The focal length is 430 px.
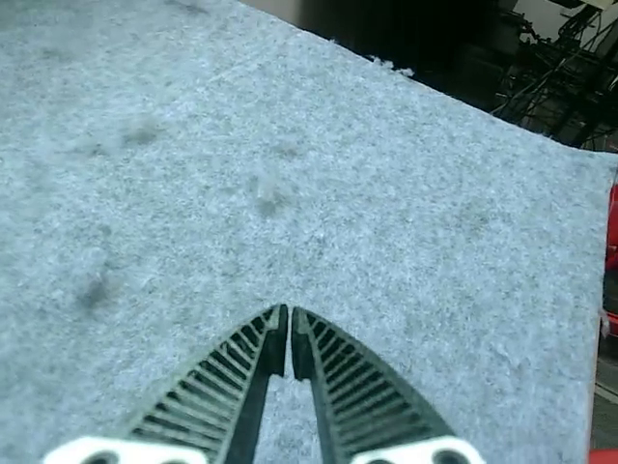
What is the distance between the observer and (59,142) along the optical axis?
0.247 m

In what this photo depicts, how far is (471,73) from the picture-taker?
1.651 meters

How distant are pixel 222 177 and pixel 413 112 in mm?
167

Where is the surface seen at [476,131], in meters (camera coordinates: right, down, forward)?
(0.122, -0.078, 0.339)

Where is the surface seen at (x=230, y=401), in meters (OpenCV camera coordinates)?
(-0.018, 0.035, 0.090)

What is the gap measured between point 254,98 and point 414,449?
27.8 centimetres

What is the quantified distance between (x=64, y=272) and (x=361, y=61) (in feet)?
0.943

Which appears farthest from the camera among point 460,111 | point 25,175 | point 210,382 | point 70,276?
point 460,111

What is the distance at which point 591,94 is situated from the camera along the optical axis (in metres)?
1.596

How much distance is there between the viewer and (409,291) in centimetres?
22.8

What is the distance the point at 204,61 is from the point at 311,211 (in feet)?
0.530

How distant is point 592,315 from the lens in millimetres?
242

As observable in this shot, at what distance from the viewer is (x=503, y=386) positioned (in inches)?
8.01

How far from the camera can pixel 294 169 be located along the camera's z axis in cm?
27.1

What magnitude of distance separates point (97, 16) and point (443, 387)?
1.176ft

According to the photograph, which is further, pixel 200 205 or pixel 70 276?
pixel 200 205

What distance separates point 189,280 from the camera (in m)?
0.206

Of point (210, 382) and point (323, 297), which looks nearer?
point (210, 382)

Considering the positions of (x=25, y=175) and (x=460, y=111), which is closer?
(x=25, y=175)

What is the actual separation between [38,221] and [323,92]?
211 millimetres

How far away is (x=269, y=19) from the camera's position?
390 mm

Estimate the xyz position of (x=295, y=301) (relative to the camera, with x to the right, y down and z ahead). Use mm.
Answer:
(-11, 33, 211)

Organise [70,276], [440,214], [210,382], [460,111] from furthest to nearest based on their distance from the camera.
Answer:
[460,111] → [440,214] → [70,276] → [210,382]
